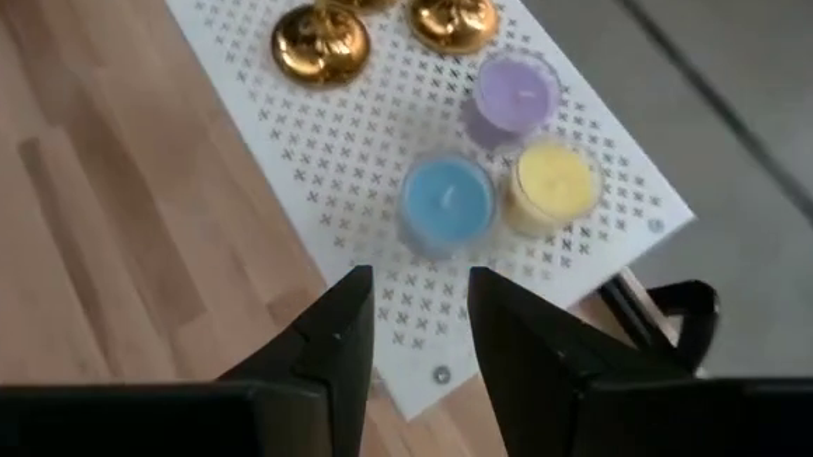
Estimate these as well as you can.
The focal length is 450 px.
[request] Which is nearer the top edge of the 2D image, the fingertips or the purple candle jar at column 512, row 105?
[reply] The purple candle jar at column 512, row 105.
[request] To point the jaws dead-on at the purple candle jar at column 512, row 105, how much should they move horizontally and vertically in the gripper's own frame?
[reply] Right: 66mm, then up: 17mm.
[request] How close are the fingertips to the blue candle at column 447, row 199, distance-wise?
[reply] ~140mm.
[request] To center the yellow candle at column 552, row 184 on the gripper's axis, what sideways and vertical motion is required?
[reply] Right: 83mm, then down: 21mm.
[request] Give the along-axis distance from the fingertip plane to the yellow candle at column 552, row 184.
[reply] ~144mm.
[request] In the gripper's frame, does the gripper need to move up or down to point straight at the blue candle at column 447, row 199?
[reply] Down.
